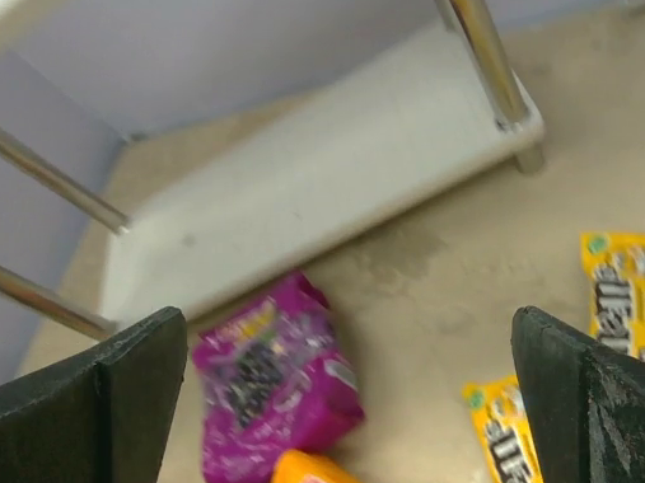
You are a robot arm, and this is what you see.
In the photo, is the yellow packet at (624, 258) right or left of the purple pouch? right
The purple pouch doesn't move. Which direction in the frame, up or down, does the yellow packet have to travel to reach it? down
